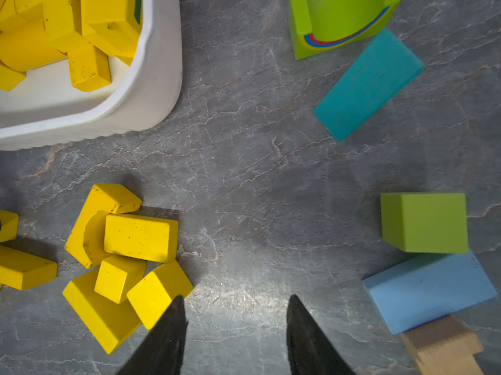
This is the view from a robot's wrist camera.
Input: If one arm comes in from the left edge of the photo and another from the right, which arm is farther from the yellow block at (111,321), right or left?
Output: right
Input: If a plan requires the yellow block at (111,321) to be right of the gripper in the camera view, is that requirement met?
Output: no
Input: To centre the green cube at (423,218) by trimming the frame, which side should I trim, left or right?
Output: left
